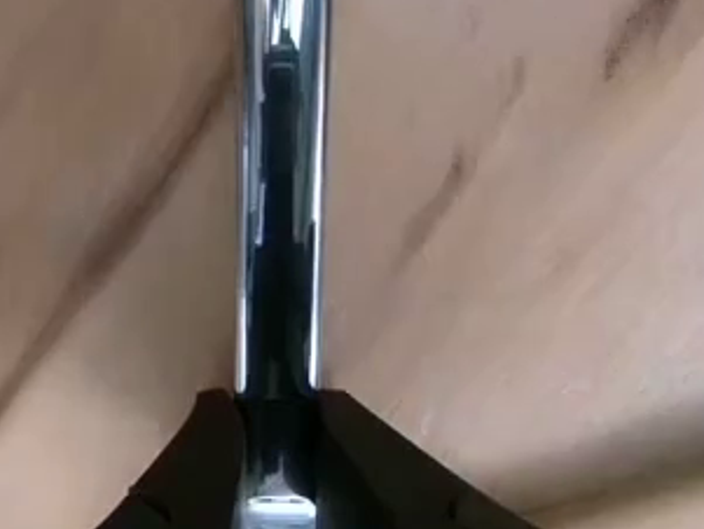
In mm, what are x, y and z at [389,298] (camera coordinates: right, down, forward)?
(5, 5, 115)

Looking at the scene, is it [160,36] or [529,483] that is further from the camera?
[529,483]

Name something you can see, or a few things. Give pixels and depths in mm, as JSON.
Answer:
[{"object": "silver metal utensil", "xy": [284, 104], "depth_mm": 93}]

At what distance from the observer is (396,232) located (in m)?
0.113

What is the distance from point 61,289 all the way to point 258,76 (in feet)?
0.141

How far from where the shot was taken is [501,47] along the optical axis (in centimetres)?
11.0

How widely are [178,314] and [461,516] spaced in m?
0.055

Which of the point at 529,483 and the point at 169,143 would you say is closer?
the point at 169,143

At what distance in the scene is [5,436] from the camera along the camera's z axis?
0.109m

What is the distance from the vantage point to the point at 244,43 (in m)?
0.094

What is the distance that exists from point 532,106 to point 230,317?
0.171 ft

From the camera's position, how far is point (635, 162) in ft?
0.384

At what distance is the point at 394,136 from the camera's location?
11.0 cm

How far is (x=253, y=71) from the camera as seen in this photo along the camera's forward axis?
0.306 ft

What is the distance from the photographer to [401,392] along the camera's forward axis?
0.389 feet

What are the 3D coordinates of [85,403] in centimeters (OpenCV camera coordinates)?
(-4.1, 2.1, 11.1)

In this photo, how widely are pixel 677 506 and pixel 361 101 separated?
0.268ft
